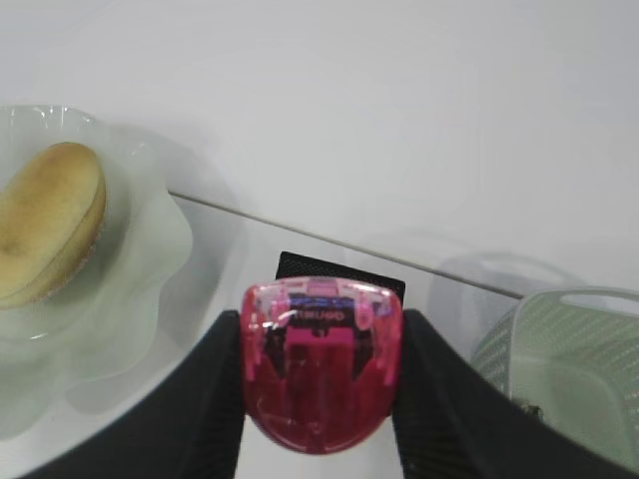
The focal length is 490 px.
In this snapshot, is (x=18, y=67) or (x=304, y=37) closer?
(x=18, y=67)

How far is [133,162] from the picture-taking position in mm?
357

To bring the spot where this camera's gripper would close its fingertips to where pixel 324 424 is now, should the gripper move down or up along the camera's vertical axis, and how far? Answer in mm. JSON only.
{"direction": "down", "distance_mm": 20}

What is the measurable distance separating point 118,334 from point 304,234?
15.6 centimetres

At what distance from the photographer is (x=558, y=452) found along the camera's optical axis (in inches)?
2.52

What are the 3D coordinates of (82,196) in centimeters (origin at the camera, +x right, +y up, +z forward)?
(-15.7, 1.6, 32.5)

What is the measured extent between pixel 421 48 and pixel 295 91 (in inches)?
5.97

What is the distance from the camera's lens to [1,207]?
0.307 meters

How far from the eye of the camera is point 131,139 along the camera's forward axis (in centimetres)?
35.5

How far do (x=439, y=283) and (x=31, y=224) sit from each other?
29.3 centimetres

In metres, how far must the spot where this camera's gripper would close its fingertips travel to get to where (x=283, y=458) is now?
0.239

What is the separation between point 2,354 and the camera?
32.2cm

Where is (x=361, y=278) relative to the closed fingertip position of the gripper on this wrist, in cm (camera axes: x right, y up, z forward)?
(2.4, -0.7, 15.2)

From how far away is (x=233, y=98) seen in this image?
1.487ft

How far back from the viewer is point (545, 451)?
0.064m

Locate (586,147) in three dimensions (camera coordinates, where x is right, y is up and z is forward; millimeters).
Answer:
(261, 72, 485)

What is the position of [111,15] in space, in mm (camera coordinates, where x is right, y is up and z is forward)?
(-203, 198, 478)

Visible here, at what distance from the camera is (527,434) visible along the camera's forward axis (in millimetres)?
68

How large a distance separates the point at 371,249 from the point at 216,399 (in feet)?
1.064

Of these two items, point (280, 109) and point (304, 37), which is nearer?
point (280, 109)

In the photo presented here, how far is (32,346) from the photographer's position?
0.327 meters

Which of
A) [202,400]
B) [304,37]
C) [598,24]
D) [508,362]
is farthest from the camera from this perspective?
[598,24]

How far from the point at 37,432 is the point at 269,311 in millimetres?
285

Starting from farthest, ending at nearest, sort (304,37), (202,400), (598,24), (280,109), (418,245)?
(598,24) → (304,37) → (280,109) → (418,245) → (202,400)

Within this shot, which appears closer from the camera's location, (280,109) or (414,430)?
(414,430)

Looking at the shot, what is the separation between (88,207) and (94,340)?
0.297 feet

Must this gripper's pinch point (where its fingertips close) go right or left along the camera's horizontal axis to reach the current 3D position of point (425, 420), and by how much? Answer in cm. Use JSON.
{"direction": "right", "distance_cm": 1.9}
